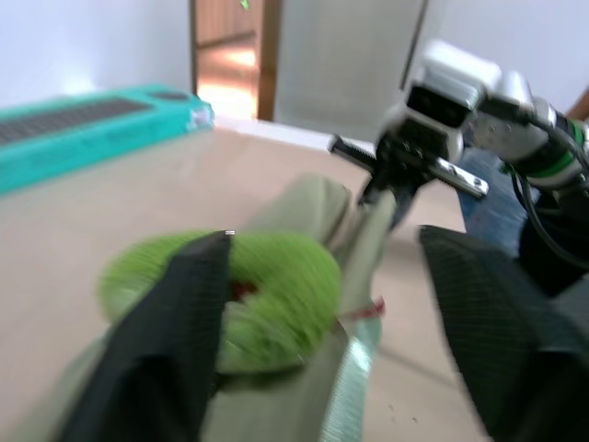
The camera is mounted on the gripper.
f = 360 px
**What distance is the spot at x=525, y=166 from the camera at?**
0.328 meters from the camera.

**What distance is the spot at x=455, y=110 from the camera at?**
0.232 meters from the camera.

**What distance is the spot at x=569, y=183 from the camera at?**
0.335 meters from the camera.

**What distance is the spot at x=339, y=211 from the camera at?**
0.213 meters from the camera.

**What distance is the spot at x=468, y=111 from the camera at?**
0.229 meters from the camera.

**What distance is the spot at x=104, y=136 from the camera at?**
0.494 meters from the camera.

